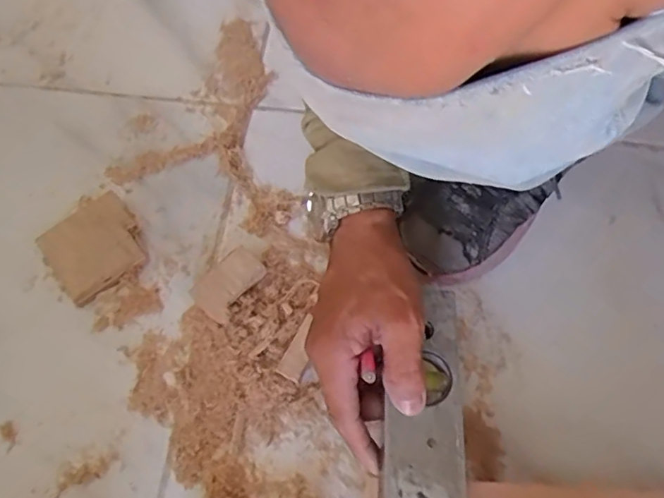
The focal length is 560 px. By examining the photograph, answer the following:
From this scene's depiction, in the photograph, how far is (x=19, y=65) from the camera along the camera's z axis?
56.5 centimetres

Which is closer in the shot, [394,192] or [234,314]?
[394,192]

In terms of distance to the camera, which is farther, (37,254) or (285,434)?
(37,254)

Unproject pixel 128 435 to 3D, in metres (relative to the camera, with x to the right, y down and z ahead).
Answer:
(-0.155, 0.143, 0.430)

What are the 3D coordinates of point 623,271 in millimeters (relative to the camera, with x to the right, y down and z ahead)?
(246, 19, 475)

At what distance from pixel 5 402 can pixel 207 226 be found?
209 mm

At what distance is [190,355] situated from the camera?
448 millimetres

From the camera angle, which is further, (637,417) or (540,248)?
(540,248)

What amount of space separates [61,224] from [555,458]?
1.430 ft

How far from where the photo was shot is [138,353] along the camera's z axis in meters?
0.450

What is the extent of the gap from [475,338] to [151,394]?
0.850 ft

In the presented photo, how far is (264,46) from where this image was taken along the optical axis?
0.565 metres

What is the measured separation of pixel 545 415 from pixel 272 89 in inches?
14.88

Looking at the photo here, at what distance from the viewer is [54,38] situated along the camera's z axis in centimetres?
58.0

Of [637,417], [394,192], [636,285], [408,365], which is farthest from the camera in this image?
[636,285]

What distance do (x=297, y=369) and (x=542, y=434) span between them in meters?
0.190

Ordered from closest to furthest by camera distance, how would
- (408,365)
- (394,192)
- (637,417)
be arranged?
(408,365), (394,192), (637,417)

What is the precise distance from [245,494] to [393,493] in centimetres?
12.8

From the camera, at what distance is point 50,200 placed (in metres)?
0.507

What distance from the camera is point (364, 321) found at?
33.9 centimetres

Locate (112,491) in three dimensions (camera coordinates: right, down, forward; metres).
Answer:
(-0.161, 0.178, 0.413)

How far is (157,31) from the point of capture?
579 mm

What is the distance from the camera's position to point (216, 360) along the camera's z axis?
0.443 m
